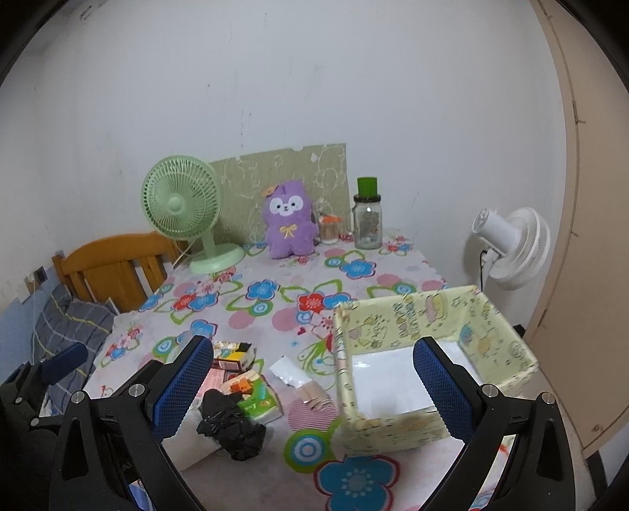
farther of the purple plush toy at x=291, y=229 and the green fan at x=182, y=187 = The purple plush toy
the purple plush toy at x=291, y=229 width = 127 mm
